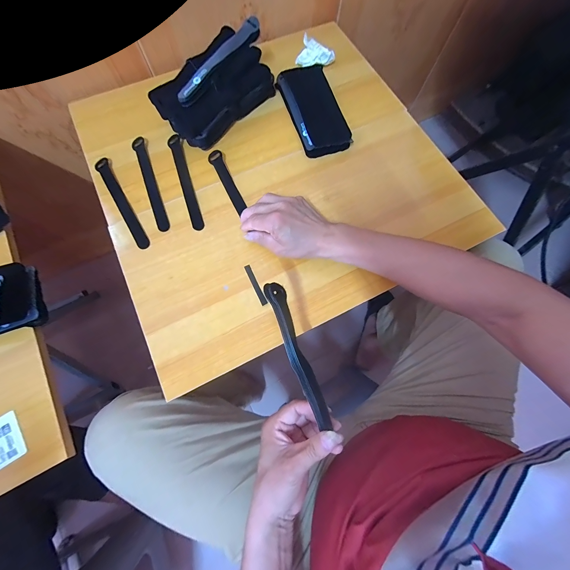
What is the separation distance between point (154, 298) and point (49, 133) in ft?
1.605

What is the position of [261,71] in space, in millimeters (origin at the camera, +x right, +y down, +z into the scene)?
(-42, -386, 450)

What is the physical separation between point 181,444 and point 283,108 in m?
0.602

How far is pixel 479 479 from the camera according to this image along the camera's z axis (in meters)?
0.213

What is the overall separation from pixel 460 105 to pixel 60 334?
1731mm

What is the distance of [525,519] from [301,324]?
266 mm

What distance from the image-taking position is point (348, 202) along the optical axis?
42.6 cm

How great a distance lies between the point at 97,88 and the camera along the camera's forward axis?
502 mm

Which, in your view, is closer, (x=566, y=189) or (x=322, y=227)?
(x=322, y=227)

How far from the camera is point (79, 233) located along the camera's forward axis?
2.675ft

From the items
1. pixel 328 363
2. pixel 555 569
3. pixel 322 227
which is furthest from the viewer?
pixel 328 363

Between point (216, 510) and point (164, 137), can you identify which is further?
point (164, 137)

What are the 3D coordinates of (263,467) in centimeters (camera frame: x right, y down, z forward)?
(-2.4, 20.5, 28.0)

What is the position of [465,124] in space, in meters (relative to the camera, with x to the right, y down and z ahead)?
(0.791, -0.704, 1.094)

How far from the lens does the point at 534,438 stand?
0.487m

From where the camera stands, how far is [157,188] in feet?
1.433

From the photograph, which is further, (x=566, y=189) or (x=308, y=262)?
(x=566, y=189)

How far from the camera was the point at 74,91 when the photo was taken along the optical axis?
49.2 centimetres

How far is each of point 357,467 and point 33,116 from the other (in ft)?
2.784

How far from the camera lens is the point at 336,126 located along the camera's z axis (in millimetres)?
448

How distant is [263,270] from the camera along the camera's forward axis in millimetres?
396

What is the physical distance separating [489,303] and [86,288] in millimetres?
1055

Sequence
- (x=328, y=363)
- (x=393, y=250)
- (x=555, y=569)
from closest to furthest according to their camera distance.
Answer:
(x=555, y=569)
(x=393, y=250)
(x=328, y=363)
